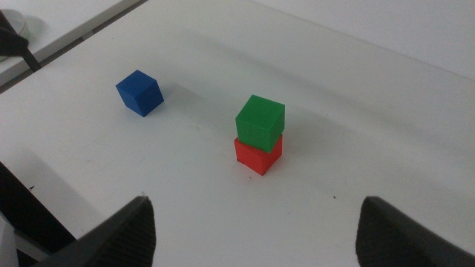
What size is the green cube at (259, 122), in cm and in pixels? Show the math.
True size ≈ 6.5 cm
Edge pixels: (251, 145), (268, 100)
Apparent size = sqrt((268 - 251)^2 + (145 - 100)^2) = 48 px
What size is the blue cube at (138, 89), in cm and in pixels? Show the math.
True size ≈ 6.8 cm
Edge pixels: (128, 76), (153, 109)
Apparent size = sqrt((153 - 128)^2 + (109 - 76)^2) = 41 px
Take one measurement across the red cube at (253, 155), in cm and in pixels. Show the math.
True size ≈ 6.6 cm
Edge pixels: (237, 157), (280, 154)
Apparent size = sqrt((280 - 237)^2 + (157 - 154)^2) = 43 px
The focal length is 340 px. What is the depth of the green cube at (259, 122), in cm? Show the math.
Distance = focal length * true size / apparent size = 340 * 6.5 / 48 = 46.0 cm
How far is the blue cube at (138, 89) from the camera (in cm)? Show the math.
Distance = focal length * true size / apparent size = 340 * 6.8 / 41 = 56.4 cm
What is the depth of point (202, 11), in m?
0.754
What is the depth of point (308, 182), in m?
0.484
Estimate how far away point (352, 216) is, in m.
0.450
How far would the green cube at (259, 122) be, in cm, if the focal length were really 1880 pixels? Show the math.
Distance = focal length * true size / apparent size = 1880 * 6.5 / 48 = 254.6 cm
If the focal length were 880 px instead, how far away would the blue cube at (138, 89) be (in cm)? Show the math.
Distance = focal length * true size / apparent size = 880 * 6.8 / 41 = 146.0 cm
